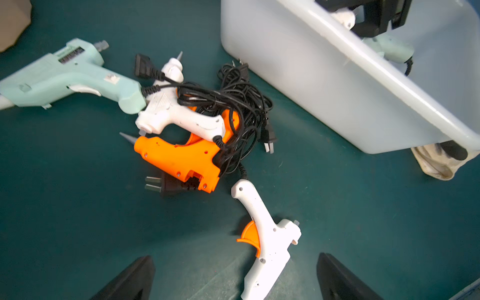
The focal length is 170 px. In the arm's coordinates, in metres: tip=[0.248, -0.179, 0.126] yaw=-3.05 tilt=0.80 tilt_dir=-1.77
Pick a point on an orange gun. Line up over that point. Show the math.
Orange gun: at (185, 160)
Where the gripper would land: (209, 235)
Error right in the image ≈ -0.033 m
Error up in the image ≈ 0.074 m
Image right, in the arm's axes = (cos(yaw), sin(yaw)) = (cos(-3.05), sin(-3.05)) = (-0.996, -0.091)
Image up, in the arm's axes = (-sin(yaw), cos(yaw)) = (0.091, -0.996)
Move = error right × image right + error up × image up = -0.033 × (-0.996, -0.091) + 0.074 × (0.091, -0.996) = (0.040, -0.071) m
New position = tip + move = (0.248, -0.179) + (0.040, -0.071) = (0.288, -0.250) m
Distance to move = √(0.040² + (-0.071)²) = 0.081 m
Lined up before the move (within 0.02 m)? 0.081 ≥ 0.02, so no
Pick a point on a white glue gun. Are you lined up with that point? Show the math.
White glue gun: at (270, 236)
Where the gripper would land: (209, 235)
Error right in the image ≈ 0.068 m
Error up in the image ≈ -0.001 m
Image right, in the arm's axes = (cos(yaw), sin(yaw)) = (cos(-3.05), sin(-3.05)) = (-0.996, -0.091)
Image up, in the arm's axes = (-sin(yaw), cos(yaw)) = (0.091, -0.996)
Move = error right × image right + error up × image up = 0.068 × (-0.996, -0.091) + (-0.001) × (0.091, -0.996) = (-0.068, -0.005) m
New position = tip + move = (0.248, -0.179) + (-0.068, -0.005) = (0.180, -0.184) m
Distance to move = √((-0.068)² + (-0.005)²) = 0.068 m
Lined up (within 0.02 m)? 0.068 ≥ 0.02, so no
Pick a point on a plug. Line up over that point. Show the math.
Plug: at (267, 139)
Where the gripper would land: (209, 235)
Error right in the image ≈ 0.069 m
Error up in the image ≈ 0.112 m
Image right, in the arm's axes = (cos(yaw), sin(yaw)) = (cos(-3.05), sin(-3.05)) = (-0.996, -0.091)
Image up, in the arm's axes = (-sin(yaw), cos(yaw)) = (0.091, -0.996)
Move = error right × image right + error up × image up = 0.069 × (-0.996, -0.091) + 0.112 × (0.091, -0.996) = (-0.059, -0.118) m
New position = tip + move = (0.248, -0.179) + (-0.059, -0.118) = (0.189, -0.297) m
Distance to move = √((-0.059)² + (-0.118)²) = 0.132 m
Lined up before the move (within 0.02 m)? 0.132 ≥ 0.02, so no
